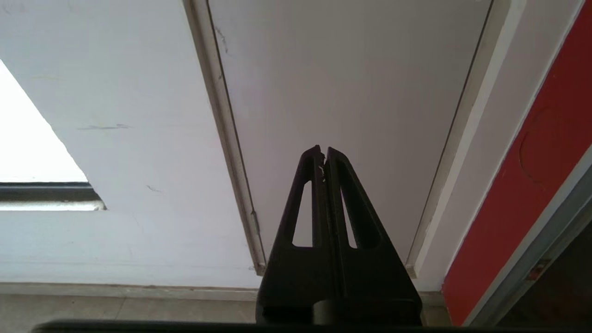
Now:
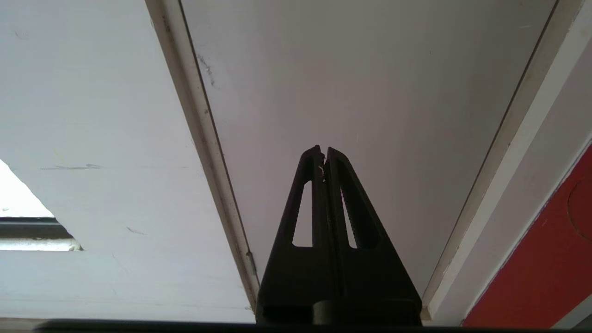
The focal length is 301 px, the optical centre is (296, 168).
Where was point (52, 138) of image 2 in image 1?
[90, 101]
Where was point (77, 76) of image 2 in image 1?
[116, 44]
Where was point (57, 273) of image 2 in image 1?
[81, 234]
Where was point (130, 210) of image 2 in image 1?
[151, 168]
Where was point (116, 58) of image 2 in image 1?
[150, 28]
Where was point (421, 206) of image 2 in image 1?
[402, 164]
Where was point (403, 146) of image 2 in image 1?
[384, 108]
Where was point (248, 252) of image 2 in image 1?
[252, 212]
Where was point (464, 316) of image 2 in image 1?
[445, 273]
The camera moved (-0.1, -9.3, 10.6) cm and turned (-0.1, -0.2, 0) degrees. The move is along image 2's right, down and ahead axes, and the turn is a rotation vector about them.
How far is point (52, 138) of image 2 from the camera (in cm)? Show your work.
In image 1: (90, 101)
Lens distortion: small
Without the rotation = (90, 101) rotated by (0.1, 0.2, 0) degrees = (91, 101)
Disparity in x = 91 - 52 = 39 px
Pixels from centre = 91 - 296 = -205 px
Depth = (focal length * move right - pixels from centre * move ahead) / disparity = (301 * (-0.1) - (-205) * 10.6) / 39 = (-30.1 - (-2173)) / 39 = 2142.9 / 39 = 54.9 cm
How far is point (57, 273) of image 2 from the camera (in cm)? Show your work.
In image 1: (81, 234)
Lens distortion: small
Without the rotation = (81, 234) rotated by (0.1, 0.2, 0) degrees = (83, 233)
Disparity in y = 233 - 273 = -40 px
Pixels from centre = 233 - 168 = 65 px
Depth = (focal length * move down - pixels from centre * move ahead) / disparity = (301 * (-9.3) - 65 * 10.6) / (-40) = (-2799.3 - 689) / (-40) = -3488.3 / (-40) = 87.2 cm
